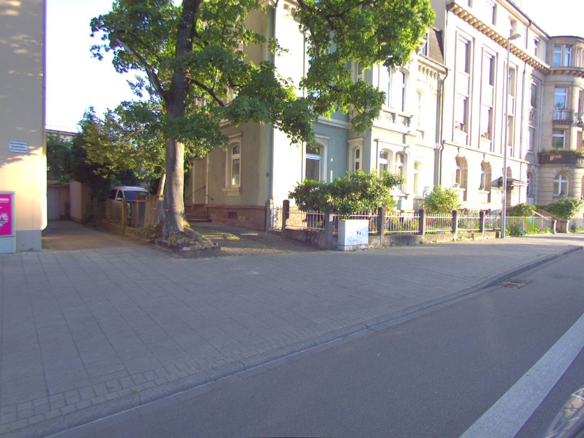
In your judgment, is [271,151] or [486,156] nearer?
[271,151]

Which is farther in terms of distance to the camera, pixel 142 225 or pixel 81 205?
pixel 81 205

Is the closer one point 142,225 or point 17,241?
point 17,241

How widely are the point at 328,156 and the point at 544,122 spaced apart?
1041 inches

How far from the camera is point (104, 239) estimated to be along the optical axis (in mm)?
11543

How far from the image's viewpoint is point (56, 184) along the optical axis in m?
25.2

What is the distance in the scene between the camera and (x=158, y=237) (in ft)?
33.0

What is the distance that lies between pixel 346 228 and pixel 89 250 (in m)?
7.17

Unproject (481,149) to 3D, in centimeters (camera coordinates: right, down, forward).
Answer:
(1299, -461, 2470)

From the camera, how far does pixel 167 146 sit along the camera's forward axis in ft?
32.7

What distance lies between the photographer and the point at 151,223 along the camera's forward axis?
454 inches

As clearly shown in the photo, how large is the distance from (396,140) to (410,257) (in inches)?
320

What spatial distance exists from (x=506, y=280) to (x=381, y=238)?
16.0 ft

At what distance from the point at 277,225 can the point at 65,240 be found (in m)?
7.06

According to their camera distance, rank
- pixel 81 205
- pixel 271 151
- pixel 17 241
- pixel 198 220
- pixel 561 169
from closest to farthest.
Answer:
pixel 17 241 < pixel 271 151 < pixel 198 220 < pixel 81 205 < pixel 561 169

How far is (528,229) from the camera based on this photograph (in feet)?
69.3

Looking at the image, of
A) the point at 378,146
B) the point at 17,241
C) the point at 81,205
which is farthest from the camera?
the point at 81,205

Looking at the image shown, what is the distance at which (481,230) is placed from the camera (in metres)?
17.9

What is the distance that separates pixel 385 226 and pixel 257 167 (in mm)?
5898

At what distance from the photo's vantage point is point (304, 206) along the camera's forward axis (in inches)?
494

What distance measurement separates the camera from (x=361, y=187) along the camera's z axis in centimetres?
1203

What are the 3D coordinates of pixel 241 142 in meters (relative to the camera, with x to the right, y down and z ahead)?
(-2.25, -3.23, 15.91)

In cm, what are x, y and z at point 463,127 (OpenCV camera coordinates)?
(1137, -584, 2402)
